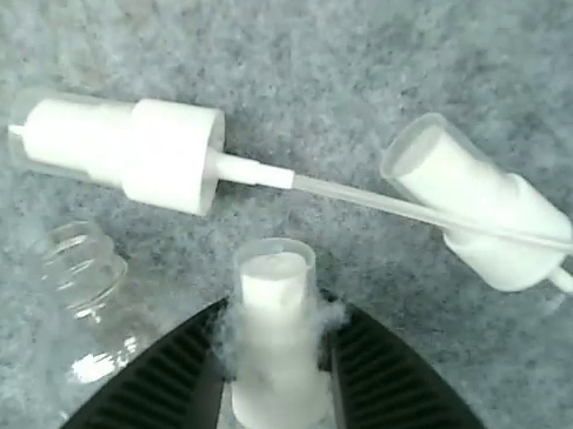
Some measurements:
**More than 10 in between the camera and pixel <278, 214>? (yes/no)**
No.

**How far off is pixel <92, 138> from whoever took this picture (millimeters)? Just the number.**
108

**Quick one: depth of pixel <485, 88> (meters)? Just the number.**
0.120

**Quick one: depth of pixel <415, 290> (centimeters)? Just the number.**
14.7

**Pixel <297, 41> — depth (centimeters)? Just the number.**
11.5

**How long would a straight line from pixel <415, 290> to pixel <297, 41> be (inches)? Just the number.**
2.9

